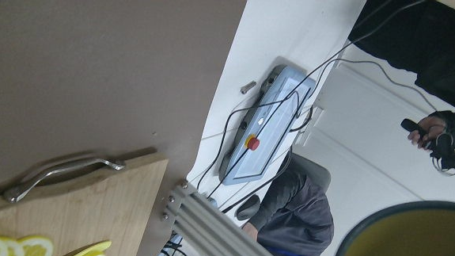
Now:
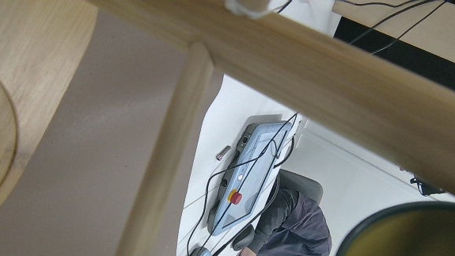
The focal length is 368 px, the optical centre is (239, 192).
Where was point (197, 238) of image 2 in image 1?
[206, 185]
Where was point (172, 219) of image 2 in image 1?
[203, 103]
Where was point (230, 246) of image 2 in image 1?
[235, 211]
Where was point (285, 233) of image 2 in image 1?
[288, 215]
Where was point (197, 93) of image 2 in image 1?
out of view
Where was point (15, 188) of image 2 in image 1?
out of view
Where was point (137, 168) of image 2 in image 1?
out of view
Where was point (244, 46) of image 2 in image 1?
out of view
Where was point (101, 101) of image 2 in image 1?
out of view
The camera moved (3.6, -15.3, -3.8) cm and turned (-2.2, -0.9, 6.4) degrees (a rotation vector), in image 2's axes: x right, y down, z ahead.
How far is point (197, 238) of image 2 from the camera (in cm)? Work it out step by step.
In image 1: (206, 185)
Lens distortion: small
Corrected for the turn = (206, 185) rotated by (2.2, 0.9, -6.4) degrees = (210, 174)
Parallax in y = 174 - 238 = -64 px
Pixels from centre = 174 - 192 = -18 px
Depth = (focal length * move down - pixels from centre * move ahead) / parallax = (368 * (-15.3) - (-18) * (-3.8)) / (-64) = (-5630.4 - 68.4) / (-64) = -5698.8 / (-64) = 89.0 cm
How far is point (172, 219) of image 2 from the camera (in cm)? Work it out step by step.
In image 1: (203, 103)
Lens distortion: small
Corrected for the turn = (203, 103) rotated by (2.2, 0.9, -6.4) degrees = (198, 92)
Parallax in y = 92 - 219 = -127 px
Pixels from centre = 92 - 192 = -100 px
Depth = (focal length * move down - pixels from centre * move ahead) / parallax = (368 * (-15.3) - (-100) * (-3.8)) / (-127) = (-5630.4 - 380) / (-127) = -6010.4 / (-127) = 47.3 cm
